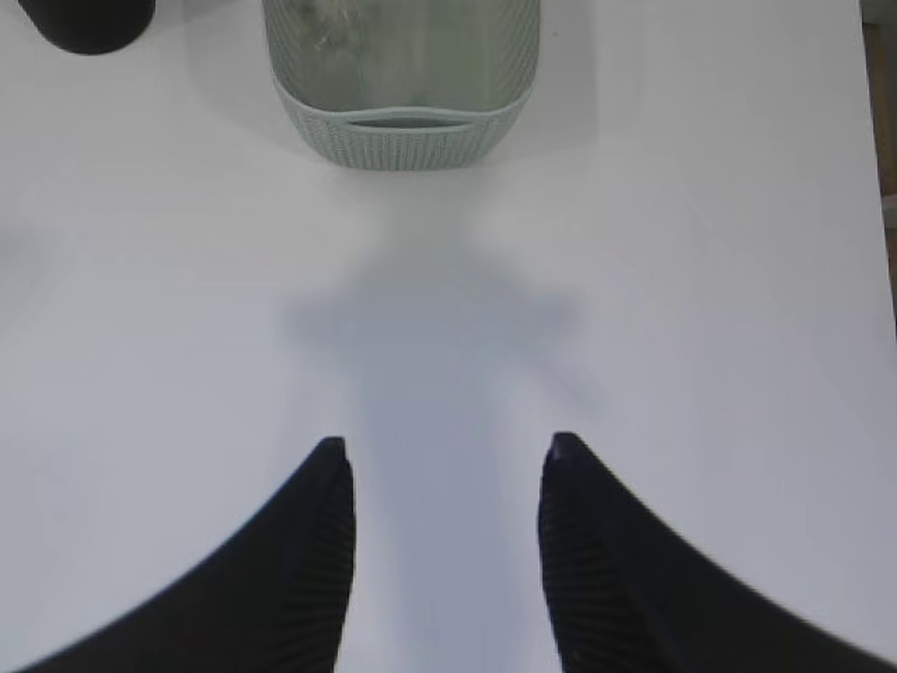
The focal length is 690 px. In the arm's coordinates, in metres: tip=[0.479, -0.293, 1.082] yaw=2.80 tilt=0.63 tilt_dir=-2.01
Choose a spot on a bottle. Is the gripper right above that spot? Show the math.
Bottle: pixel (81, 27)
Where the gripper would land: (398, 449)
Gap right in the picture ≈ -0.197 m
Gap up in the picture ≈ 0.258 m
Picture right, in the arm's axes = (cos(yaw), sin(yaw)) = (cos(2.80), sin(2.80)) = (-0.942, 0.335)
Picture up, in the arm's axes = (-sin(yaw), cos(yaw)) = (-0.335, -0.942)
Move = gap right × picture right + gap up × picture up = -0.197 × (-0.942, 0.335) + 0.258 × (-0.335, -0.942) = (0.099, -0.309) m
Goal = tip + move = (0.479, -0.293) + (0.099, -0.309) = (0.578, -0.602) m
Distance to move = √(0.099² + (-0.309)²) = 0.324 m
Lined up (within 0.02 m)? 0.324 ≥ 0.02, so no
